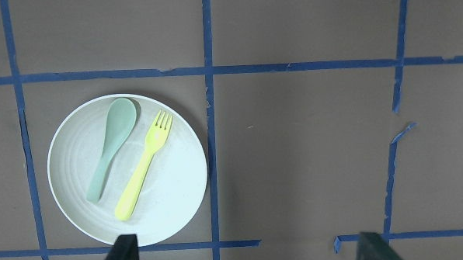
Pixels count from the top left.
**The white plate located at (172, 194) left of the gripper? (yes/no)**
Yes.

**Compute the x-y correction (end-effector frame, no approach) needed to point the gripper at the yellow fork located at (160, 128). (in centimeters) No need to be exact.**
left: 9, up: 1

**In the direction the gripper is pointing, how far off is the white plate? (in centimeters) No need to be exact. Leave out the unit.**
31

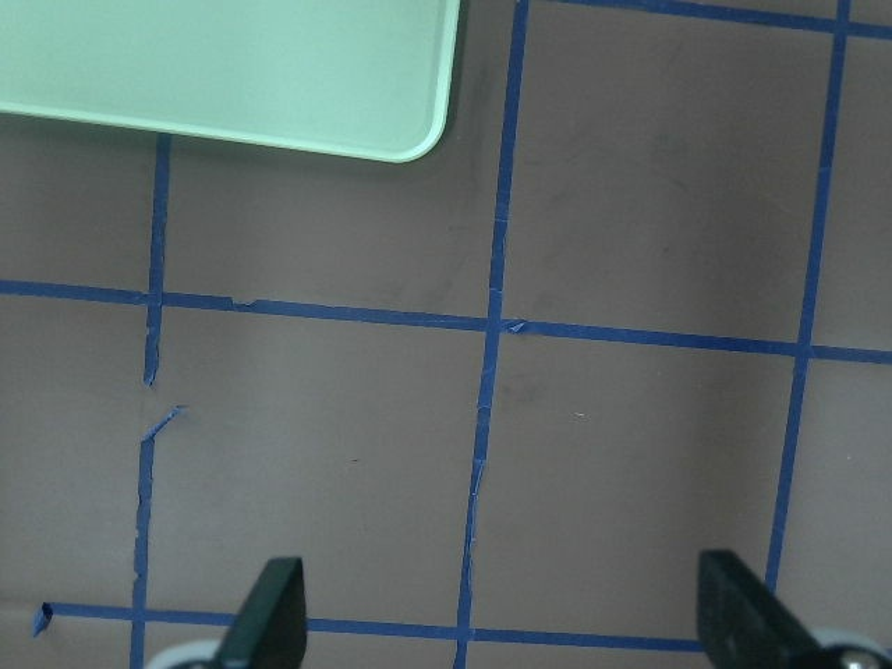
**The mint-green tray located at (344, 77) left of the gripper? (yes/no)**
Yes.

**In the direction the gripper is pointing, how far off is the mint-green tray? (in centimeters) No need to be exact. Leave out the unit.**
31

